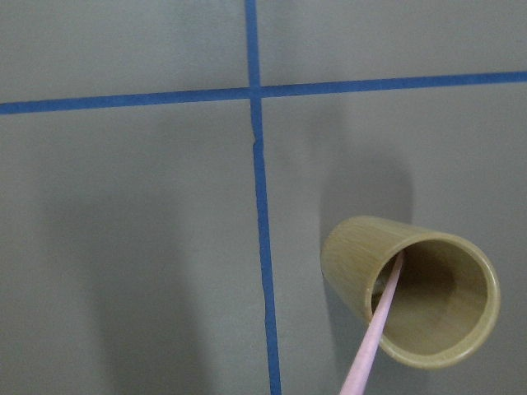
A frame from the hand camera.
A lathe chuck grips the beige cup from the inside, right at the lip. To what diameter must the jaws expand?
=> 7.4 centimetres
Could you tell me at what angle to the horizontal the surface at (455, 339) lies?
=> 88°
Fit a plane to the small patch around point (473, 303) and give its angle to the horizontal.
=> 88°
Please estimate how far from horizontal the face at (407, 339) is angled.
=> 88°
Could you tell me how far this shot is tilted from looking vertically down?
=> 4°
